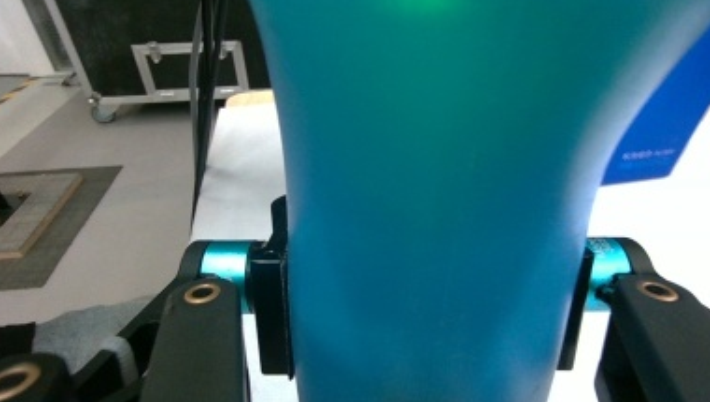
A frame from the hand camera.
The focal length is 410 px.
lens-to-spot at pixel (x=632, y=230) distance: 28.8 centimetres
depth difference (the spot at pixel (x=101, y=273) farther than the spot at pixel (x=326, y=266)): 106.1 centimetres
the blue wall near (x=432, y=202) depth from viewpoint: 5.3 centimetres
